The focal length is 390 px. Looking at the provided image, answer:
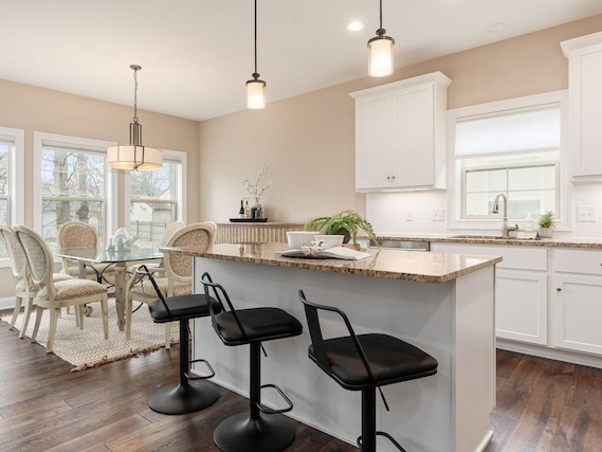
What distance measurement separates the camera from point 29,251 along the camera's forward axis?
130 inches

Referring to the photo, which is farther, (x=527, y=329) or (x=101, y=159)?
(x=101, y=159)

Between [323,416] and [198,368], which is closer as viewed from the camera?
[323,416]

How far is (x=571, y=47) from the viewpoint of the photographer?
3.07 meters

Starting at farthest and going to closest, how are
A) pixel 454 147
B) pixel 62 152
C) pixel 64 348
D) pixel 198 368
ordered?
pixel 62 152 → pixel 454 147 → pixel 64 348 → pixel 198 368

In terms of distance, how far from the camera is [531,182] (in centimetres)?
363

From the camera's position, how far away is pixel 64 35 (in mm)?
3507

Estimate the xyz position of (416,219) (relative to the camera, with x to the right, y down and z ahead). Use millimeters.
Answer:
(1229, -67, 4208)

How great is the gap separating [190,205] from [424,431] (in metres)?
5.62

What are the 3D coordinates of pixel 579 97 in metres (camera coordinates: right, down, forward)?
(2.15, -0.99, 3.06)

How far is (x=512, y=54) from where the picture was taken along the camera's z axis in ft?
11.8

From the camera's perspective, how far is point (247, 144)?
5.92 meters

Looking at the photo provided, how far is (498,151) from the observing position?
3755mm

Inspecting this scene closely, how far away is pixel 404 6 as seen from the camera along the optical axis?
306 cm

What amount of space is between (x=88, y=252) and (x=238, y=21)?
2.59 meters

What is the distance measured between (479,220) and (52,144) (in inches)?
202

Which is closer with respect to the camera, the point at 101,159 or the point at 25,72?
the point at 25,72

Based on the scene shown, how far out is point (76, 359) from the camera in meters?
3.00

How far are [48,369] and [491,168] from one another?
4.12 metres

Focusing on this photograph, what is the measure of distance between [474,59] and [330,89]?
1.69 metres

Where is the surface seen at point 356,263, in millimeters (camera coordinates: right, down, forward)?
(236, 159, 1695)

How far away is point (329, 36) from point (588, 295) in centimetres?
295

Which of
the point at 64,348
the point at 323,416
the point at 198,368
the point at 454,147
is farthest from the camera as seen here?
the point at 454,147
